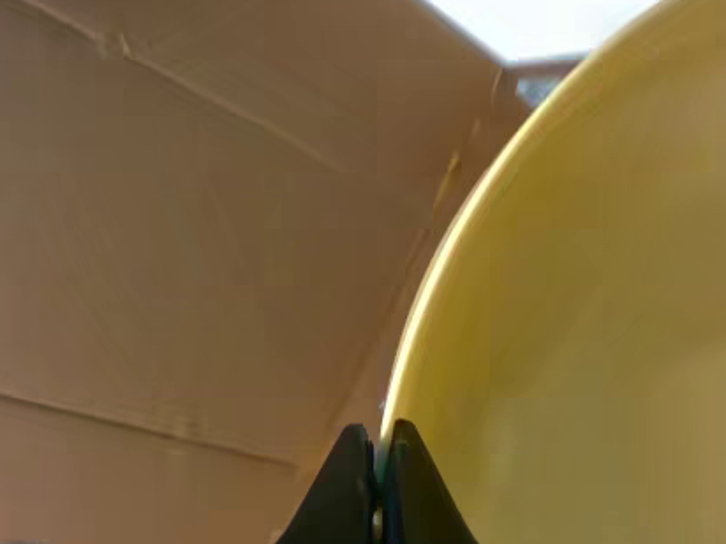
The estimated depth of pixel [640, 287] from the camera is 12.3 centimetres.
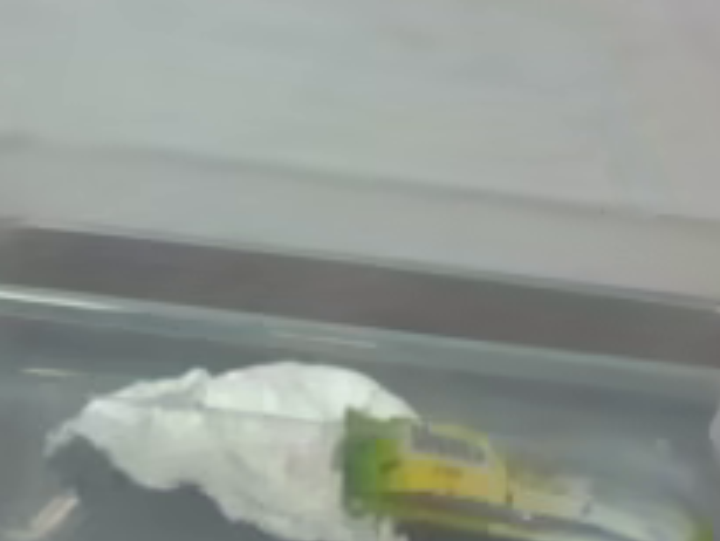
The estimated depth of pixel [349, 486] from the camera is 38.5 centimetres.
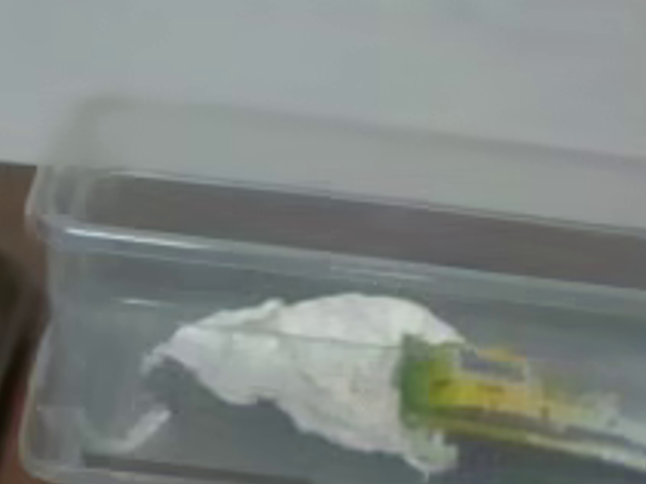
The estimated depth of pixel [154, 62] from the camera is 58.5 centimetres.
